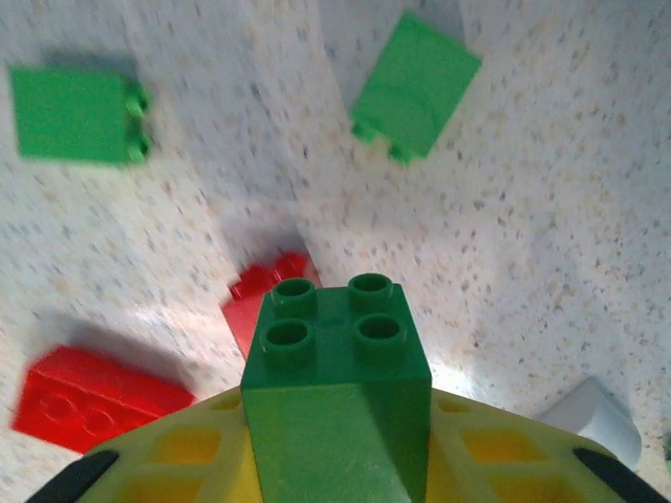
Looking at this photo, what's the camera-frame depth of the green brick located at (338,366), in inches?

2.8 inches from the camera.

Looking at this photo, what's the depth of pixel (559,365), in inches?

7.1 inches from the camera.

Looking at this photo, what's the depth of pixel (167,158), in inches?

6.3 inches from the camera.

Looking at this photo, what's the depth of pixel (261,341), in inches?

2.8 inches from the camera.

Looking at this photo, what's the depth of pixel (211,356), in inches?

7.1 inches from the camera.

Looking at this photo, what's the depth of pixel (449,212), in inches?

6.5 inches from the camera.

